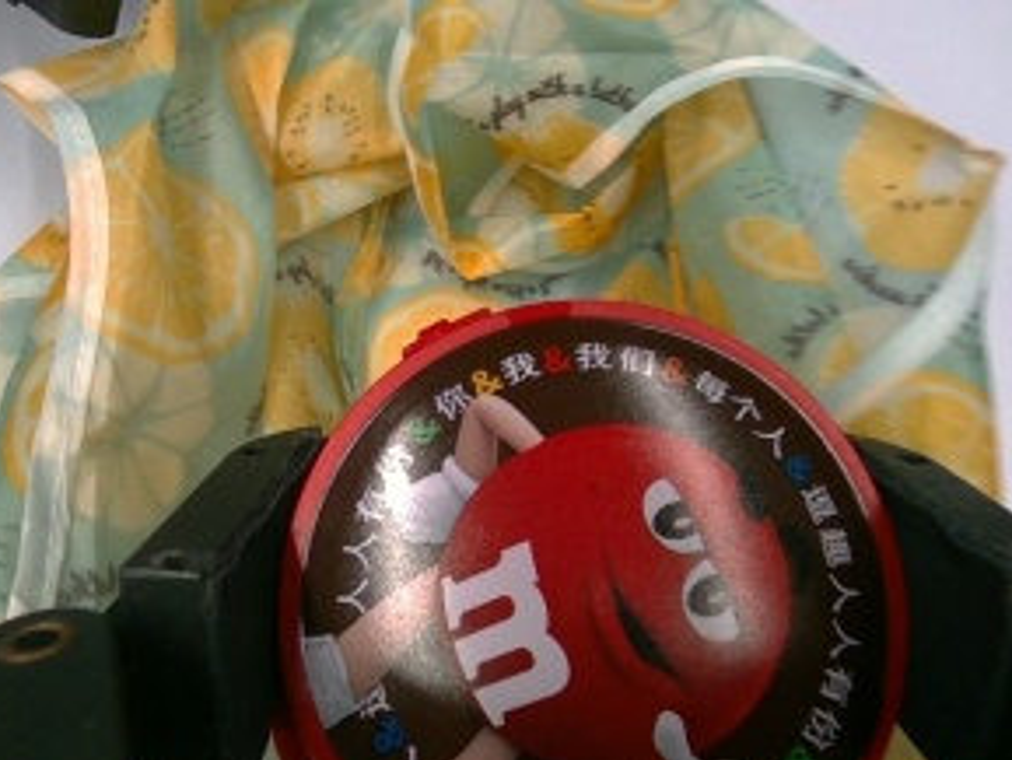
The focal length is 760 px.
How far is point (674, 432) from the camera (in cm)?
7.8
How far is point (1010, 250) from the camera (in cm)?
27.6
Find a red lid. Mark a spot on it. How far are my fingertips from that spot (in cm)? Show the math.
Where the fingertips would meet: at (556, 464), depth: about 11.2 cm
Red lid: at (593, 590), depth: about 7.5 cm
Ahead = object depth - fingertip depth = 7.5 - 11.2 = -3.7 cm
Right of the fingertips: about 0.1 cm
Down from the fingertips: about 1.0 cm
Distance = sqrt(ahead^2 + right^2 + down^2) = sqrt((-3.7)^2 + 0.1^2 + 1.0^2) = 3.8 cm
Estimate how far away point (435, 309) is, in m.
0.232
